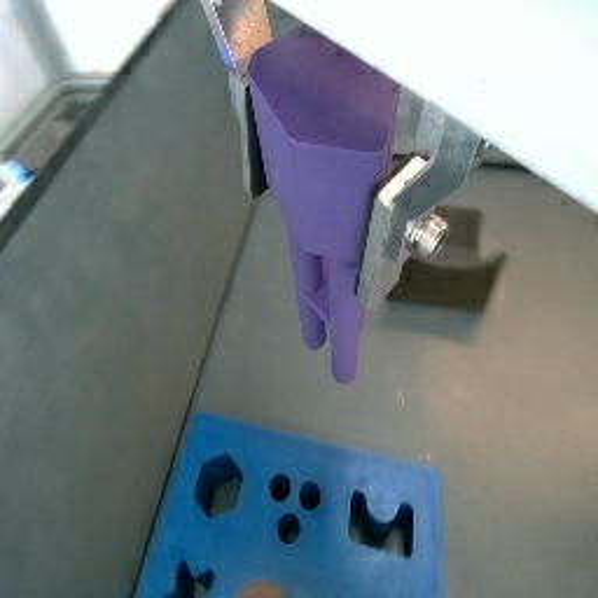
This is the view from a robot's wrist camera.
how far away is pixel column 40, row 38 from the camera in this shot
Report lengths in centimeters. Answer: 82.3 centimeters.
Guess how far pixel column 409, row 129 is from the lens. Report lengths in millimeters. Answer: 585 millimeters.
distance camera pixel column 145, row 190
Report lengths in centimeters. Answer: 43.6 centimeters.
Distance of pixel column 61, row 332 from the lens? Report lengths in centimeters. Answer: 33.7 centimeters.
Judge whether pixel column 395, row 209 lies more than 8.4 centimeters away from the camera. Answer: Yep.
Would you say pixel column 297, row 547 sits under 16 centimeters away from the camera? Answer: Nope.
